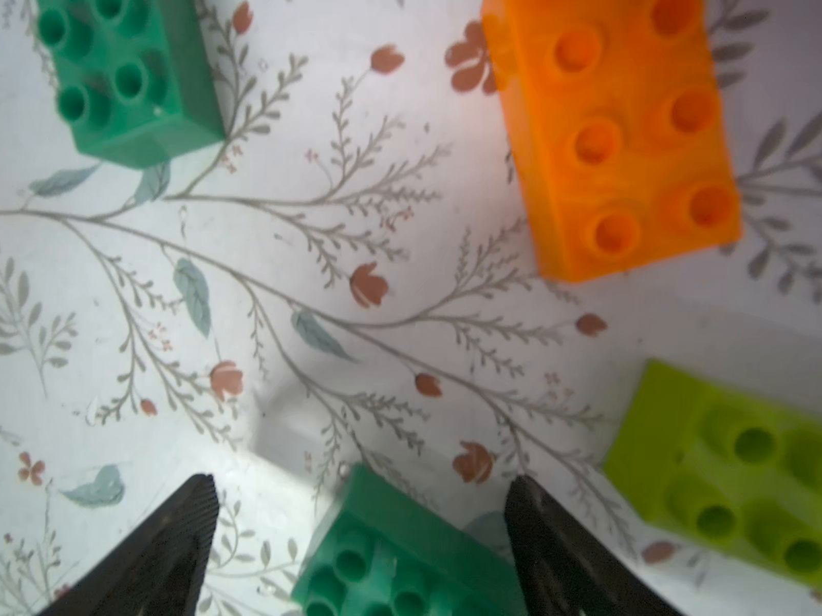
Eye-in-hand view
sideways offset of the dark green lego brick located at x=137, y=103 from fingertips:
5.3 centimeters to the left
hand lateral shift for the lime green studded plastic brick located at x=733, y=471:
7.6 centimeters to the right
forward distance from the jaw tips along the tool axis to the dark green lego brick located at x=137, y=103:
2.8 centimeters
